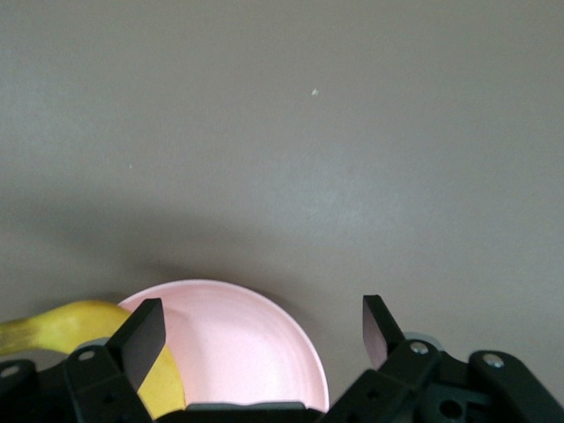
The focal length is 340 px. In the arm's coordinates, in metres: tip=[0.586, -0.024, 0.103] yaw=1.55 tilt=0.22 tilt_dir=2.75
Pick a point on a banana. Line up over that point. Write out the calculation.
Banana: at (75, 323)
Where the gripper would land: (261, 337)
Offset right in the image: about -0.122 m
Offset up in the image: about -0.007 m, after correcting for the viewing angle (in raw pixels, the point is above the landing spot)
Image right, in the arm's axes = (cos(yaw), sin(yaw)) = (cos(1.55), sin(1.55)) = (0.021, 1.000)
Image up, in the arm's axes = (-sin(yaw), cos(yaw)) = (-1.000, 0.021)
Move = offset right * image right + offset up * image up = -0.122 * (0.021, 1.000) + (-0.007) * (-1.000, 0.021) = (0.004, -0.122) m
New position = tip + move = (0.586, -0.024) + (0.004, -0.122) = (0.590, -0.146) m
Length of the move = sqrt(0.004^2 + (-0.122)^2) = 0.122 m
Lined up to begin with (within 0.02 m)? 0.122 >= 0.02, so no
